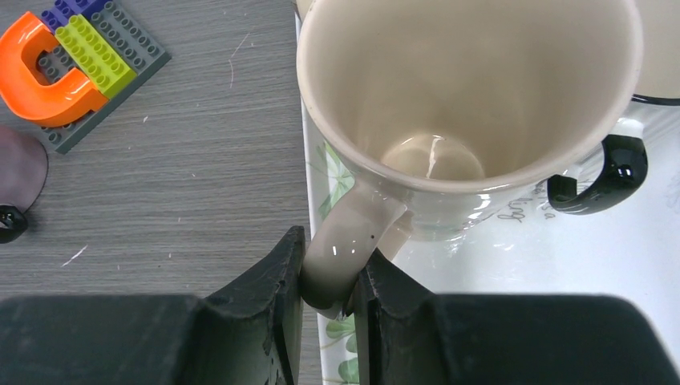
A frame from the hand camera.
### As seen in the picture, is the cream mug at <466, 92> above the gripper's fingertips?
yes

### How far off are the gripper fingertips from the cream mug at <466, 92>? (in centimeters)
9.0

